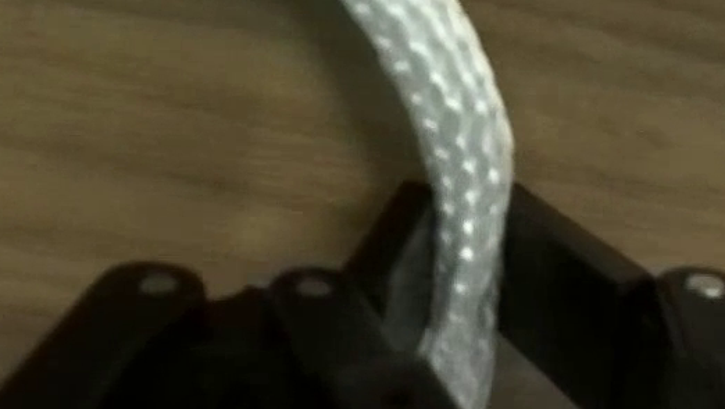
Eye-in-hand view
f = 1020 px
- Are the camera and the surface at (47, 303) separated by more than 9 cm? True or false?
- true
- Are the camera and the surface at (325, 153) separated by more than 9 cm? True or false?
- true
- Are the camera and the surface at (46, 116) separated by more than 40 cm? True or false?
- false
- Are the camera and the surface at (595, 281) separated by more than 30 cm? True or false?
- false
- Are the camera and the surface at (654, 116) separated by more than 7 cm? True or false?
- true
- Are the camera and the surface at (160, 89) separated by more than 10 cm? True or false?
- true
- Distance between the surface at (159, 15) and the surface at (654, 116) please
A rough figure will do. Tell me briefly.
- Estimated: 8 cm.
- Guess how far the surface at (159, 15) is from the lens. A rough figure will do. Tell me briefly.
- Somewhere near 15 cm.
